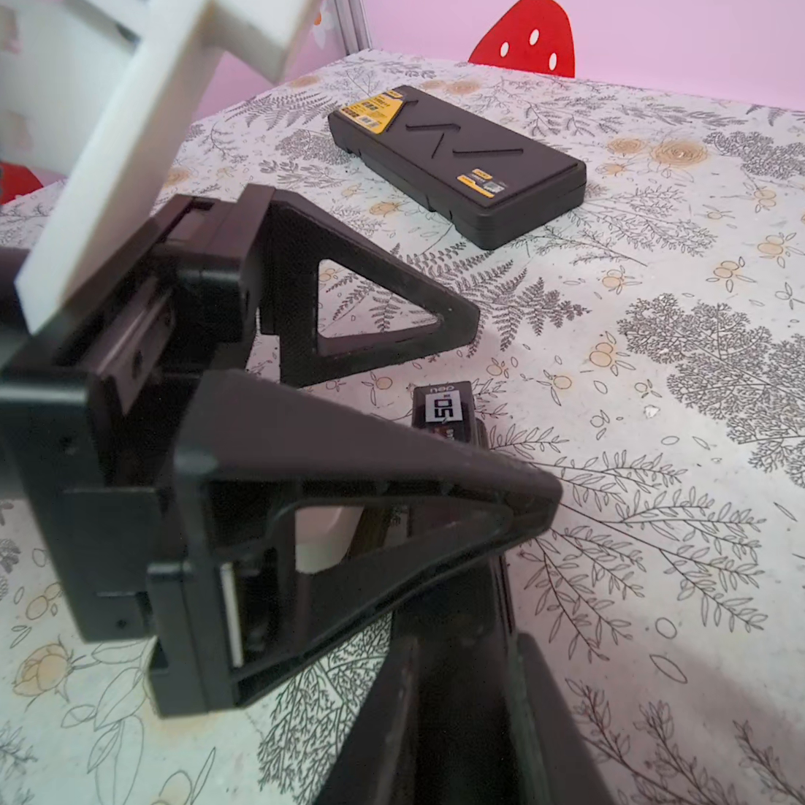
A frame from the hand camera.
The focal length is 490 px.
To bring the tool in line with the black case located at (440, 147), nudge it left.
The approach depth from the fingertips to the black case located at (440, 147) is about 345 mm.
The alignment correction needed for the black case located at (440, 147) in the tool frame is 13 mm to the left and 71 mm up.
